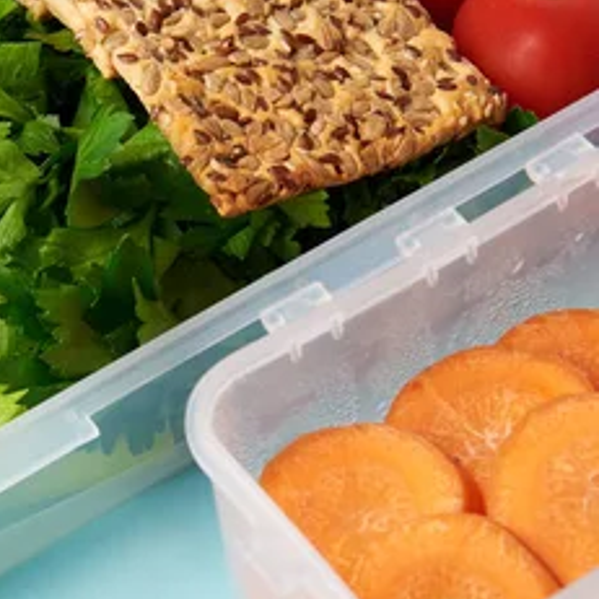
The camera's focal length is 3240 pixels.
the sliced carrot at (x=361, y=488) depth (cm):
61.0
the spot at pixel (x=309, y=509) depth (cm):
61.1
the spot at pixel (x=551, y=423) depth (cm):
60.3
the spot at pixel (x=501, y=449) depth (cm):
61.0
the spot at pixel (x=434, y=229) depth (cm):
65.8
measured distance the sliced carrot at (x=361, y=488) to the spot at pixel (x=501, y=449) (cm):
2.7
